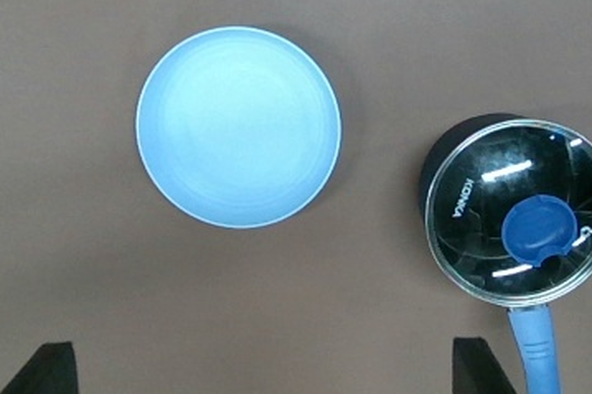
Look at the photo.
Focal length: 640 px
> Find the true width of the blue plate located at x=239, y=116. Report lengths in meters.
0.198 metres
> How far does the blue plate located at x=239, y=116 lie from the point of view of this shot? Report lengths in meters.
0.639 metres
